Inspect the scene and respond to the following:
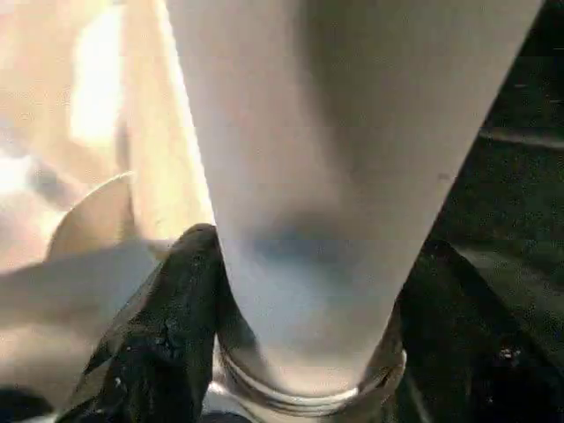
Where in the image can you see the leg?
(344, 150)

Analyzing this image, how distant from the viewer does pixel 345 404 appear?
0.095m

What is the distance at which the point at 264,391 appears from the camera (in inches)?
3.82

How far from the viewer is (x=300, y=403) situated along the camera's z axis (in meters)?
0.095
